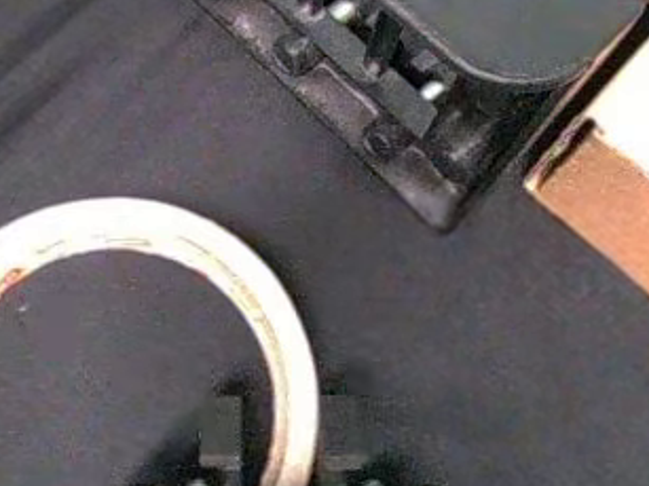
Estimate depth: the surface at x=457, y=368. About 19.8 centimeters.
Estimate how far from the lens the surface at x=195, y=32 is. About 22.2 centimeters.
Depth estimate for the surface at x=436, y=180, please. About 20.3 centimeters.
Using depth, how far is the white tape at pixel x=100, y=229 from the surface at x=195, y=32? About 6.3 centimeters.
